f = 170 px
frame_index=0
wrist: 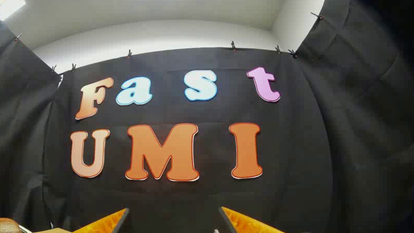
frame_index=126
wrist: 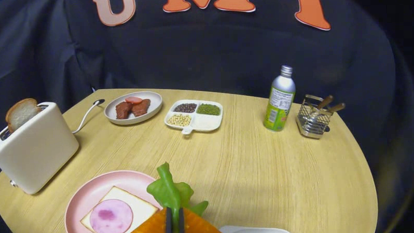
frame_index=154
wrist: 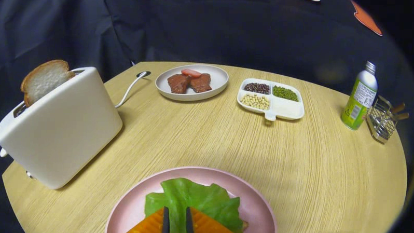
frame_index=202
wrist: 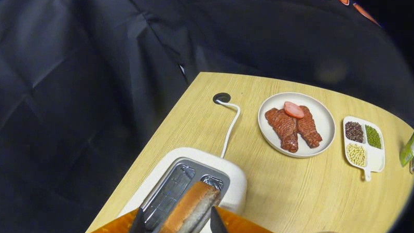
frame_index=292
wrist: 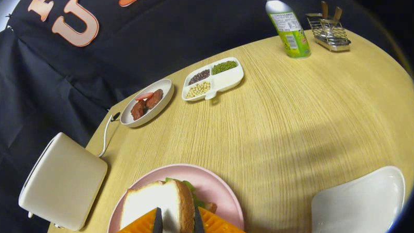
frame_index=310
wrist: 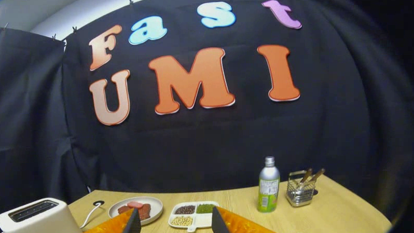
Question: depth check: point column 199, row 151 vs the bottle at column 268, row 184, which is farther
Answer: That's point column 199, row 151.

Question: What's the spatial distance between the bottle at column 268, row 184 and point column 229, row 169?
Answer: Around 33.0 centimetres.

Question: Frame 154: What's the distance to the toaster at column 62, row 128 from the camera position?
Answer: Approximately 19.3 centimetres.

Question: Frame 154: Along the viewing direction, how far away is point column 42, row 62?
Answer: The depth is 53.2 centimetres.

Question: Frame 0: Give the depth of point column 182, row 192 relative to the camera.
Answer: Roughly 71.4 centimetres from the viewpoint.

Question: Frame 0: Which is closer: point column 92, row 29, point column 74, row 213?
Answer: Point column 74, row 213, I think.

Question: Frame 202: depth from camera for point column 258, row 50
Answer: It's 63.5 centimetres away.

